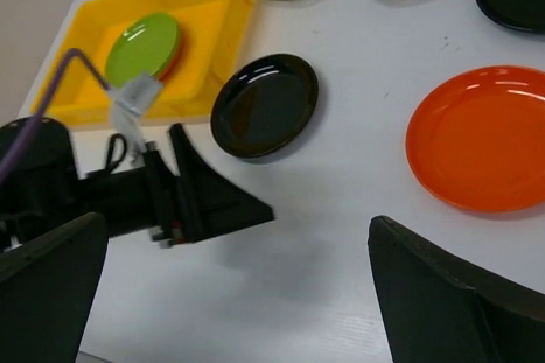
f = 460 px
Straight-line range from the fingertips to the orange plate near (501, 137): 36.1 centimeters.
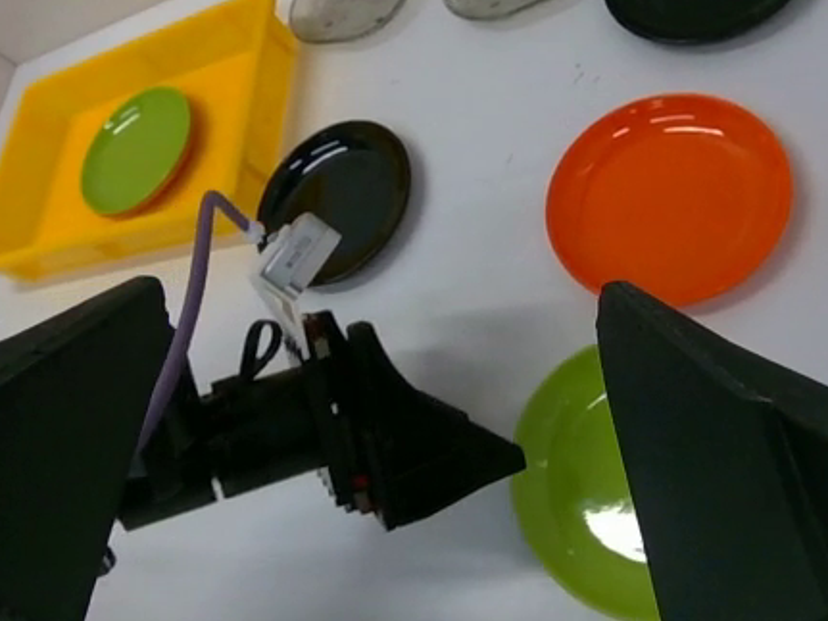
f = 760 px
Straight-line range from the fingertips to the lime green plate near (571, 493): 33.5 centimeters.
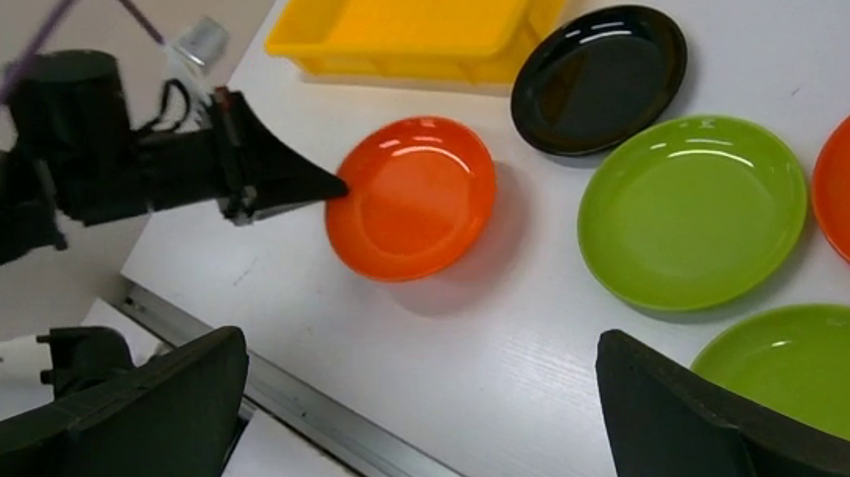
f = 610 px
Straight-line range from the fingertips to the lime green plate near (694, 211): 33.9 centimeters.
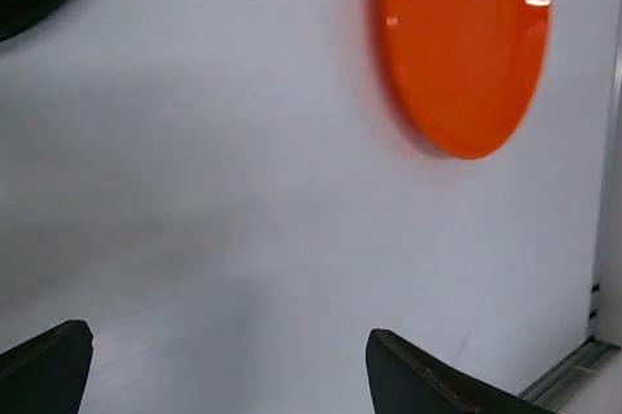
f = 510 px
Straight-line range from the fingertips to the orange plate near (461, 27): 23.2 centimeters.
